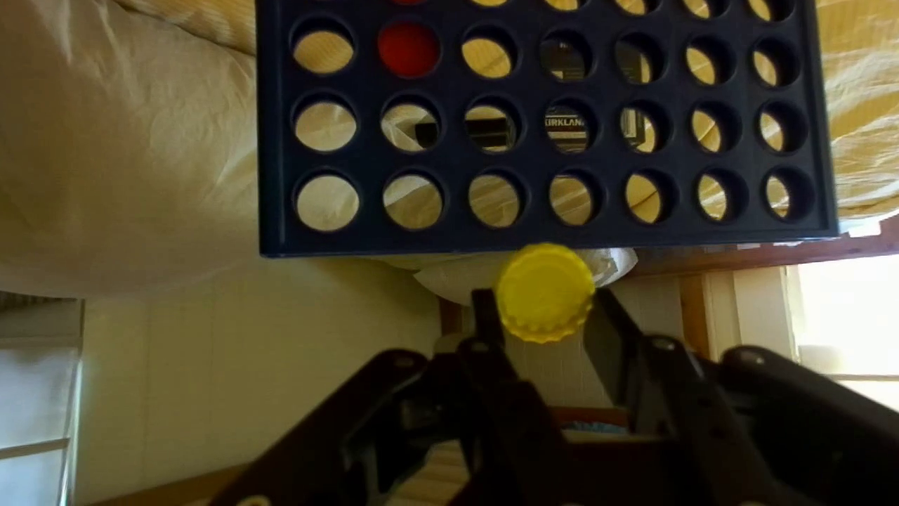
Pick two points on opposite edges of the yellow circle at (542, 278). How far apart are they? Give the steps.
True size: about 3.3 cm
Edges: (534, 244), (557, 342)
Size in pixels = sqrt((557 - 534)^2 + (342 - 244)^2) = 101 px
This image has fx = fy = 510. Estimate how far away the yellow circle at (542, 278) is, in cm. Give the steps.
Distance = focal length * true size / size in pixels = 510 * 3.3 / 101 = 16.7 cm
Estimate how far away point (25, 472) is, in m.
1.043
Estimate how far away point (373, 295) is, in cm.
210.9
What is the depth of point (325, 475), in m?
0.085
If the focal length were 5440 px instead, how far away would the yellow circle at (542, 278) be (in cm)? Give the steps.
Distance = focal length * true size / size in pixels = 5440 * 3.3 / 101 = 177.7 cm
